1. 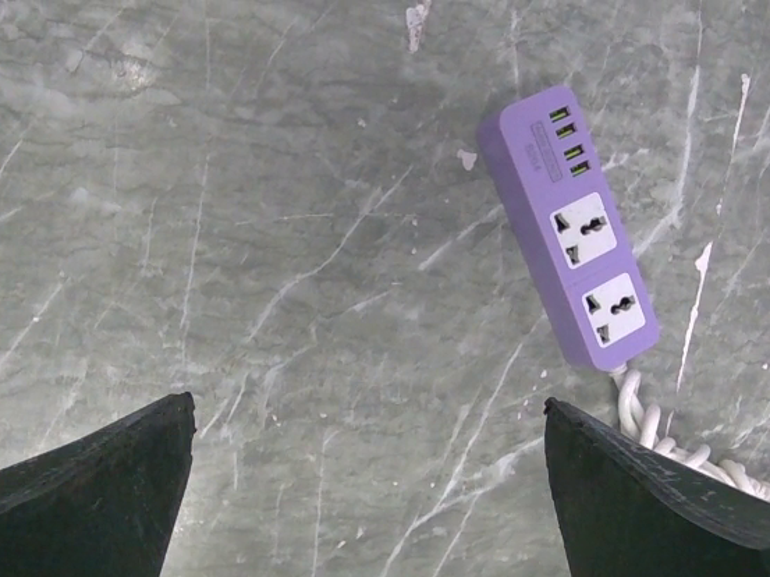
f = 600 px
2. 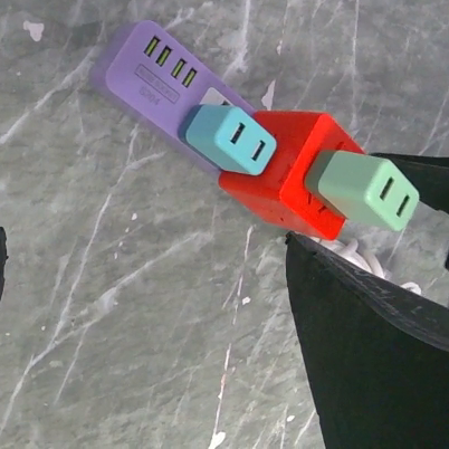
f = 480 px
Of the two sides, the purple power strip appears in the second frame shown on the left.
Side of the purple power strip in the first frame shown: right.
